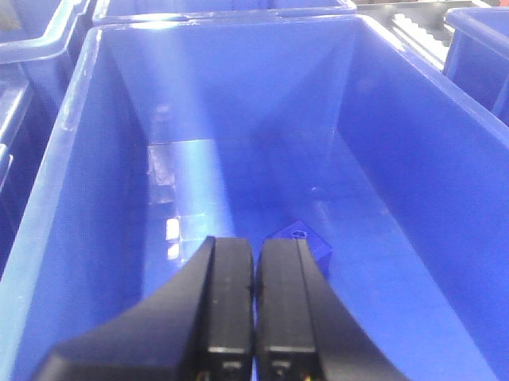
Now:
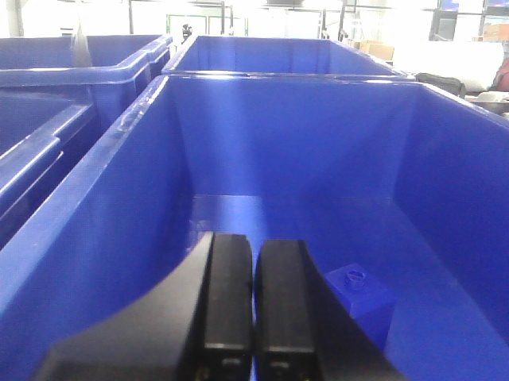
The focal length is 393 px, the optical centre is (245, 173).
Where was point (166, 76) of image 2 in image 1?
[99, 29]
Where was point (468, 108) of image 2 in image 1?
[399, 51]
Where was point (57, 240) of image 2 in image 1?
[37, 286]
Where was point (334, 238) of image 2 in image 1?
[284, 178]
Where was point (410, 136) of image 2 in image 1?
[351, 70]
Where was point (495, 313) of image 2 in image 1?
[416, 238]
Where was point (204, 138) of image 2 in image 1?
[151, 89]
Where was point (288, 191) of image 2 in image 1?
[240, 132]
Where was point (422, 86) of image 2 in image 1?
[362, 20]
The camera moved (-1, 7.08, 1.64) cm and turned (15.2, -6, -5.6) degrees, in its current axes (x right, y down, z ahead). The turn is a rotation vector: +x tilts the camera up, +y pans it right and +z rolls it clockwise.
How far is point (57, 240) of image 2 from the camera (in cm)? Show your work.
In image 1: (37, 286)
Lens distortion: small
With the camera's turn undone = (37, 286) rotated by (-15.2, 6, 5.6) degrees = (52, 380)
Parallax in y = 380 − 240 = 140 px
Pixels from centre = 380 − 173 = 207 px
Depth = (focal length × move down − pixels from centre × move ahead) / parallax = (393 × 7.08 − 207 × 1.64) / 140 = (2782.44 − 339.48) / 140 = 2442.96 / 140 = 17.4 cm
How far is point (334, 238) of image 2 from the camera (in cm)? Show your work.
In image 1: (284, 178)
Lens distortion: small
With the camera's turn undone = (284, 178) rotated by (-15.2, 6, 5.6) degrees = (323, 292)
Parallax in y = 292 − 238 = 54 px
Pixels from centre = 292 − 173 = 119 px
Depth = (focal length × move down − pixels from centre × move ahead) / parallax = (393 × 7.08 − 119 × 1.64) / 54 = (2782.44 − 195.16) / 54 = 2587.28 / 54 = 47.9 cm
